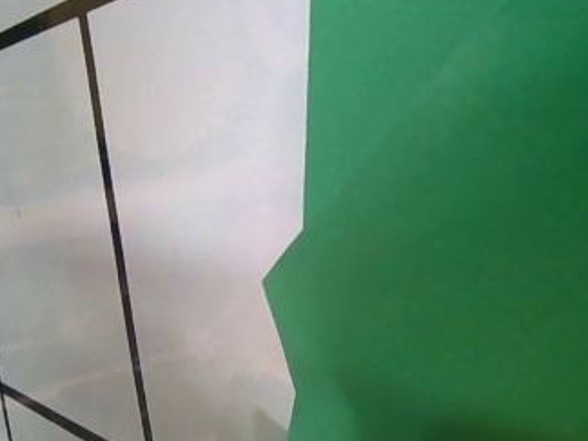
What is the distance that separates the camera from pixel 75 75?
0.154 m

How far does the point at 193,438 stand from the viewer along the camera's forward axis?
0.466ft

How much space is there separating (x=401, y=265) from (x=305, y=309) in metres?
0.019

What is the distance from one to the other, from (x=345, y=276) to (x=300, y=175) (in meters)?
0.020

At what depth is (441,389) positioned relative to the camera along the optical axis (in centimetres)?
8.2

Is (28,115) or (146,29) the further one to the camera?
(28,115)

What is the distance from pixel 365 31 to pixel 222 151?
4.0 centimetres

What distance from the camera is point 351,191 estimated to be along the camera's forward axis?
0.088 m

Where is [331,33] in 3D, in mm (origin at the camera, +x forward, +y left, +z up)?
(90, -5, 23)

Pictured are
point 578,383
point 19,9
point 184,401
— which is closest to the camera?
point 578,383

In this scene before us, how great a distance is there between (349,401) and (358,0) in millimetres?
51

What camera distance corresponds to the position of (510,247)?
72mm

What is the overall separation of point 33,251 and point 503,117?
0.149 meters

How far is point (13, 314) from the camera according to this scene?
0.211 m

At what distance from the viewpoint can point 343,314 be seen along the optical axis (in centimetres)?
9.2

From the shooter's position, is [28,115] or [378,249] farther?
[28,115]

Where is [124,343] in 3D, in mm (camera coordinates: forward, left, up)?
(158, 37, -27)

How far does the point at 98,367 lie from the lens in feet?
0.561

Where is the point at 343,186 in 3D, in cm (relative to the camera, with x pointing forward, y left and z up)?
(9.0, -0.6, 0.4)

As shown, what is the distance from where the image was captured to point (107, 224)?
154 millimetres

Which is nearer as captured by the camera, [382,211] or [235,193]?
[382,211]

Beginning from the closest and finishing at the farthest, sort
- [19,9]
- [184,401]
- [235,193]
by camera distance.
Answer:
1. [235,193]
2. [184,401]
3. [19,9]

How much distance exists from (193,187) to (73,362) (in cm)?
7.9
